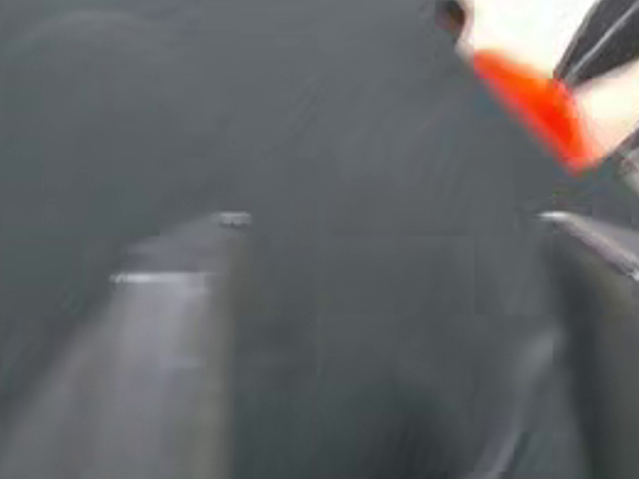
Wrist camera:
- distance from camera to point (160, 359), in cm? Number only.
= 7.6
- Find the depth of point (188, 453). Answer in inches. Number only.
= 2.7
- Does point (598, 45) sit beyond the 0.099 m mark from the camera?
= yes
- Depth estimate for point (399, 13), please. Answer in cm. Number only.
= 20.6
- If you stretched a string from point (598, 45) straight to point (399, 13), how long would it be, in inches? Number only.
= 1.7
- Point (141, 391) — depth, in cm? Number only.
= 7.3
